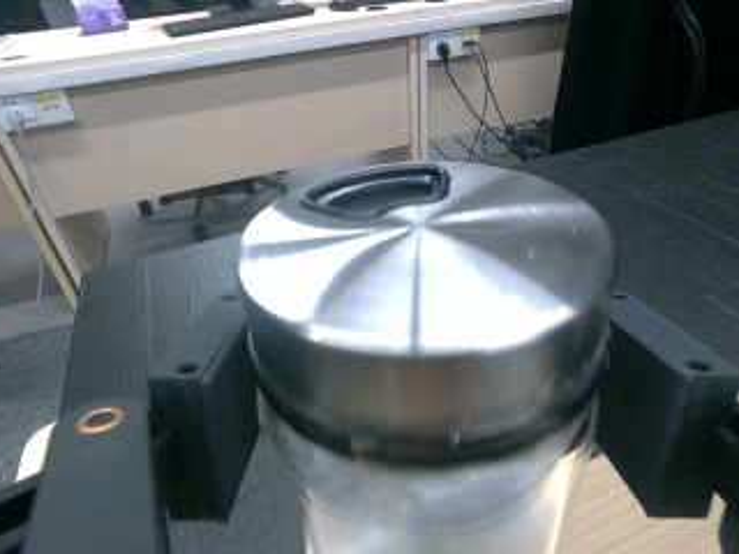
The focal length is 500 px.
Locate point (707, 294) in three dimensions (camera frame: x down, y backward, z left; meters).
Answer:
(0.008, -0.215, -0.148)

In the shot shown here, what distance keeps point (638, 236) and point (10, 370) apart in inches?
63.98

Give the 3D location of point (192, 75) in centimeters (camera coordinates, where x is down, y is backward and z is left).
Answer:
(-56.2, -139.5, 49.0)

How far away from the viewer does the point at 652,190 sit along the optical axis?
0.30 metres

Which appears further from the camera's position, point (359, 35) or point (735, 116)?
point (359, 35)

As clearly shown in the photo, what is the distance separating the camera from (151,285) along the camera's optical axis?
0.839ft

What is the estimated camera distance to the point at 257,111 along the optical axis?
1510mm

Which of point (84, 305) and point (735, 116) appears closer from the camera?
point (84, 305)

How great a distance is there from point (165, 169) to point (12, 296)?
0.75 m

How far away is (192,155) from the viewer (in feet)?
4.97

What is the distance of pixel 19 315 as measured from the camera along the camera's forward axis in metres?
1.63

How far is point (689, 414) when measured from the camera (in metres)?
0.07

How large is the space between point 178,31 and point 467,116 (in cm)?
97.3

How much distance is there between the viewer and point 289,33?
4.638 ft

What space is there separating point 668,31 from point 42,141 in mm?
1716

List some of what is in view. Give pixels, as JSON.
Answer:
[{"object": "brushed steel lid", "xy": [426, 308]}]

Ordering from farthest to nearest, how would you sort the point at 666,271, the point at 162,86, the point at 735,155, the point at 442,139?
the point at 442,139 → the point at 162,86 → the point at 735,155 → the point at 666,271

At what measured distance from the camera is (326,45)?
1448 mm
